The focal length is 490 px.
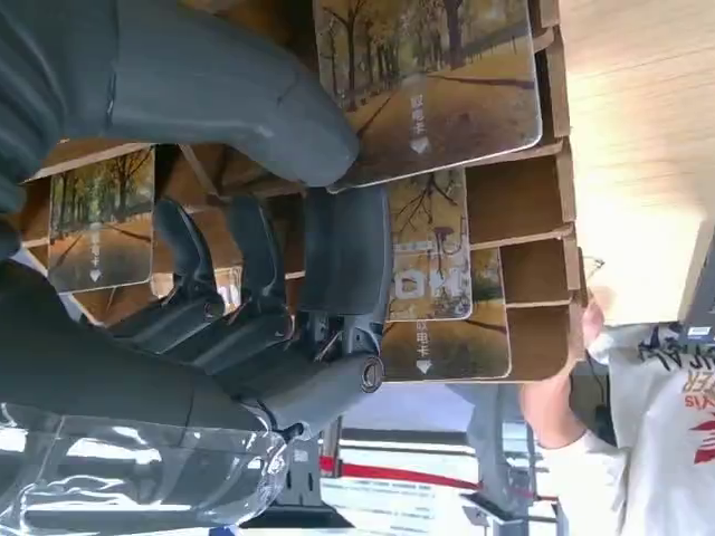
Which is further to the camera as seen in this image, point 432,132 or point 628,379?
point 628,379

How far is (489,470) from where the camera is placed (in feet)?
10.13

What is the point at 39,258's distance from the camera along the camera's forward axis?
19.1 centimetres

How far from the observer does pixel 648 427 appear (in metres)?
0.69

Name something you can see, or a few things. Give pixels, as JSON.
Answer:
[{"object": "tree-printed card", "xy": [441, 77]}]

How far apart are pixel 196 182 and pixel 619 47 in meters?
0.17

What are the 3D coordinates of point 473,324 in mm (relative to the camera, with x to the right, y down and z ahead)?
(36, 18, 153)

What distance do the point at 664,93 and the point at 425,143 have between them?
16.4 cm

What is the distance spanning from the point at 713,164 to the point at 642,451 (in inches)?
22.12

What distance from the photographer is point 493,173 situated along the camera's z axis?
0.15 metres

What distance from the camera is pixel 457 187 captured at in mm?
146

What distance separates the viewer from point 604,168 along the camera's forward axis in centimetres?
27.1

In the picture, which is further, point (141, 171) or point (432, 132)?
point (141, 171)

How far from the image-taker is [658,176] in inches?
10.80

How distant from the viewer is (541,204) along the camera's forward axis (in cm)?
14.0

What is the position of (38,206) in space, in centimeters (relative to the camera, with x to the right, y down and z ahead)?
(-12.9, -2.5, 19.2)

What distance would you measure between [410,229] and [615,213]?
0.732 feet

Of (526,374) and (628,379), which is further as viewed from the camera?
(628,379)
